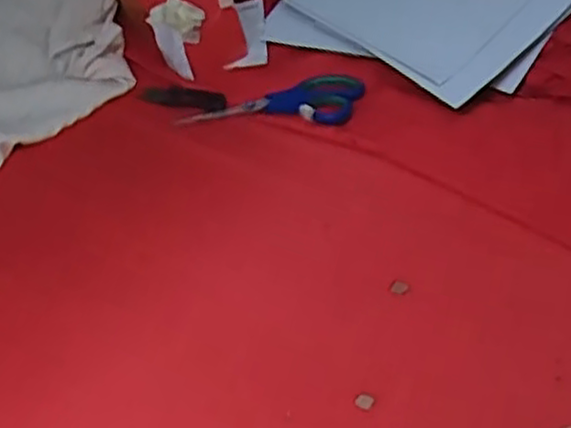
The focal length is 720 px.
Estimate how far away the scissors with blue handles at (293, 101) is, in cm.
69.4
